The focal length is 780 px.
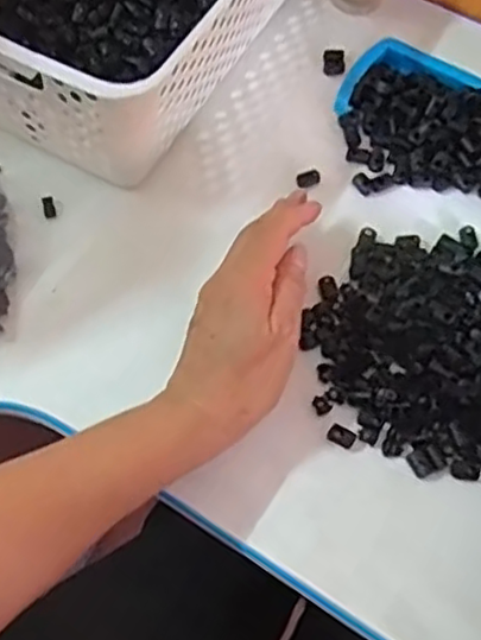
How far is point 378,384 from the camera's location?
1.527 ft

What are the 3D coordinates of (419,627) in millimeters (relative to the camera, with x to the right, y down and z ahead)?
(90, 156, 414)

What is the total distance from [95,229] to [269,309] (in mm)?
150

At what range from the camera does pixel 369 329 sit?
475 millimetres

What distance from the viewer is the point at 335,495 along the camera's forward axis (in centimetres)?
44.4

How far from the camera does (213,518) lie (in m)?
0.42

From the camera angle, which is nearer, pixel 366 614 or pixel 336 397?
pixel 366 614

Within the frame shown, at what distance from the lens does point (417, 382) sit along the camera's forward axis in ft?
1.51

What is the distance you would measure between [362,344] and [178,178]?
169 mm

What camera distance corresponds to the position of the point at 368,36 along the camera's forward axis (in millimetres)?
621

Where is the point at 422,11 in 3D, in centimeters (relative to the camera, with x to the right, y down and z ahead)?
(14.8, -25.4, 64.2)

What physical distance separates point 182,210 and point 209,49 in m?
0.11

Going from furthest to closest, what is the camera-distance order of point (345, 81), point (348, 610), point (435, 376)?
1. point (345, 81)
2. point (435, 376)
3. point (348, 610)

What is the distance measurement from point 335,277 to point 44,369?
0.630 feet

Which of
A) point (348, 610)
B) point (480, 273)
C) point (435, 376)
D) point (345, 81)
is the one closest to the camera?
point (348, 610)

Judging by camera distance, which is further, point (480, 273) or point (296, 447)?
point (480, 273)

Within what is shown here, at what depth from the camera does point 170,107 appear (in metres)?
0.49

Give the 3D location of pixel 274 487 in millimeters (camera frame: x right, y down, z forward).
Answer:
(18, 92, 439)

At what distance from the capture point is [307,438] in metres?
0.45

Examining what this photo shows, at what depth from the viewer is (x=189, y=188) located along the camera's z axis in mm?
525

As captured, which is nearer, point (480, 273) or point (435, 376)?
point (435, 376)

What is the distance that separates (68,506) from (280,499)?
0.14 m

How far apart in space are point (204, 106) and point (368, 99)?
0.12 meters
